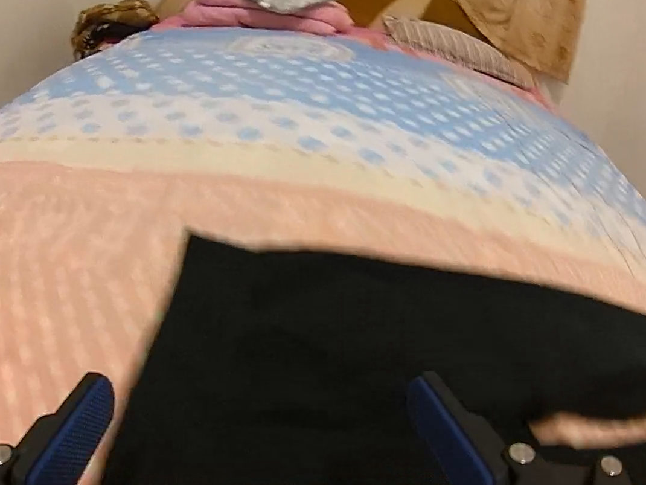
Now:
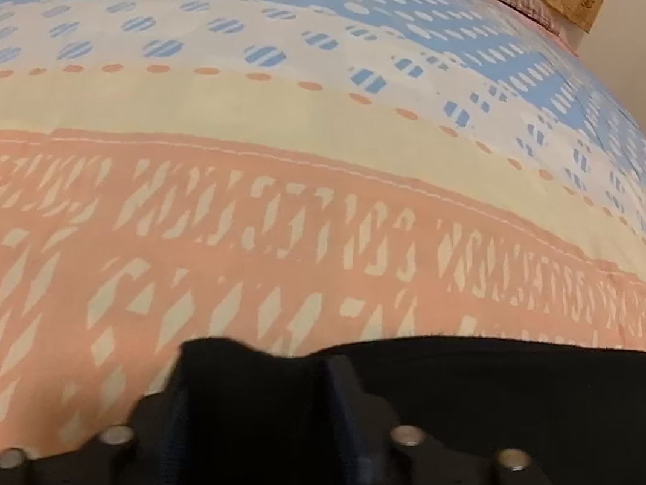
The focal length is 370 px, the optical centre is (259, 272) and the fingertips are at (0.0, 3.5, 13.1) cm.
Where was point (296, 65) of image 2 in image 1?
[267, 139]
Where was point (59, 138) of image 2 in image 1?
[136, 173]
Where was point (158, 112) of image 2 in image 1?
[189, 163]
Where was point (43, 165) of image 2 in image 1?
[128, 184]
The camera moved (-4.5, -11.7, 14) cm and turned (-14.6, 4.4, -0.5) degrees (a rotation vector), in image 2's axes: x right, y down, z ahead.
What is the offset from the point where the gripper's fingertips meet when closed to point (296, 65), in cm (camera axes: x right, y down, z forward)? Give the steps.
Same point in image 1: (267, 139)
Lens distortion: large, but it has little effect on this depth
Corrected for the turn = (267, 139) rotated by (14.6, -4.4, 0.5) degrees = (239, 19)
Disparity in x = 239 - 296 = -57 px
Pixels from centre = 239 - 259 = -20 px
Depth = (focal length × move right - pixels from centre × move ahead) / disparity = (370 × (-4.5) - (-20) × 14) / (-57) = (-1665 - (-280)) / (-57) = -1385 / (-57) = 24.3 cm
Right of the camera ≈ 2.7 cm
Down from the camera ≈ -15.4 cm
From the fingertips = (right, down, depth) - fingertips = (2.7, -15.4, 24.3) - (0.0, 3.5, 13.1) = (2.7, -18.9, 11.2) cm
Between the fingers? no
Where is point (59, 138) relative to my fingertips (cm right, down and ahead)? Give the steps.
Same point in image 1: (136, 173)
Lens distortion: too large to triangulate
Estimated depth ≈ 17.2 cm
Right of the camera ≈ -11.0 cm
Down from the camera ≈ -7.4 cm
From the fingertips = (right, down, depth) - fingertips = (-11.0, -7.4, 17.2) - (0.0, 3.5, 13.1) = (-11.0, -10.9, 4.1) cm
Between the fingers? no
